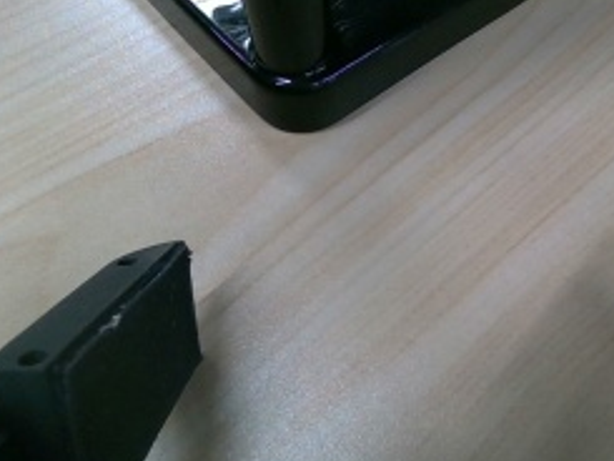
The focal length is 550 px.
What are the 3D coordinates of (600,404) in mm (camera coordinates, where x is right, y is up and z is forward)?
(52, -31, 91)

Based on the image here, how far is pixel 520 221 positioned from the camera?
0.357 feet

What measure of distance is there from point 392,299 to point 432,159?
34 millimetres

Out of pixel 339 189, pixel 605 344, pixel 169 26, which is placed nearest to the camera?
pixel 605 344

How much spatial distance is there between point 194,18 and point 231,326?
0.073m

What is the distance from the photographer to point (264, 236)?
114 mm

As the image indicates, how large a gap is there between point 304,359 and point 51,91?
91mm

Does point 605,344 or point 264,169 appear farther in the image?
point 264,169

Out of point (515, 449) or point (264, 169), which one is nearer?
point (515, 449)

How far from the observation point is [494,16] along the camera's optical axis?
0.135 m

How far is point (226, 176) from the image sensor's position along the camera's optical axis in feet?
0.399

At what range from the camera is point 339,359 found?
0.328 feet

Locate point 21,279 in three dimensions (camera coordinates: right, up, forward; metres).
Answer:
(-0.056, -0.010, 0.115)

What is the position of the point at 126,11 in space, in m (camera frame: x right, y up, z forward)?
(-0.047, 0.058, 0.150)

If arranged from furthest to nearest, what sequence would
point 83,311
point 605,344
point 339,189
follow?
point 339,189
point 605,344
point 83,311

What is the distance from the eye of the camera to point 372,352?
10.0cm

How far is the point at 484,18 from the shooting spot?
0.435 feet

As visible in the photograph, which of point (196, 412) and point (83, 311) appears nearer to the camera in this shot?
point (83, 311)

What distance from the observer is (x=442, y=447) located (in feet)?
0.298

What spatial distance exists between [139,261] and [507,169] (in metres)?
0.077

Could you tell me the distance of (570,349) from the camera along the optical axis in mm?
96

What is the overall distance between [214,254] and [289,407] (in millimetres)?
35

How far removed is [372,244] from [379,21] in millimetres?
52
